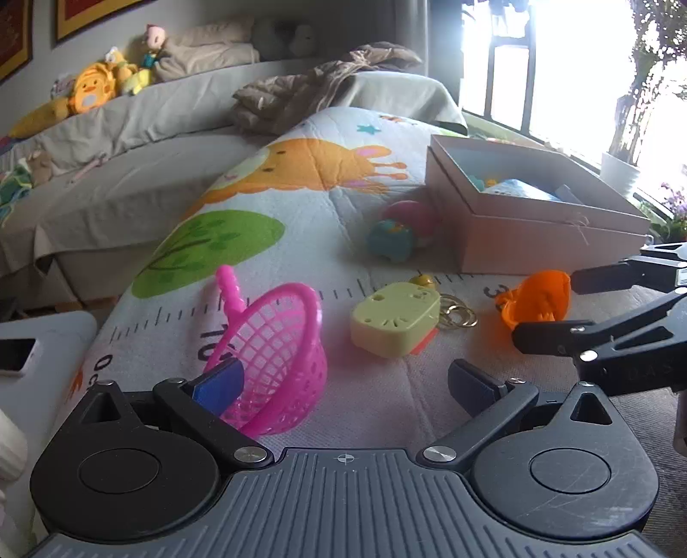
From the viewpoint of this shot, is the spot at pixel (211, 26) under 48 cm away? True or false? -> False
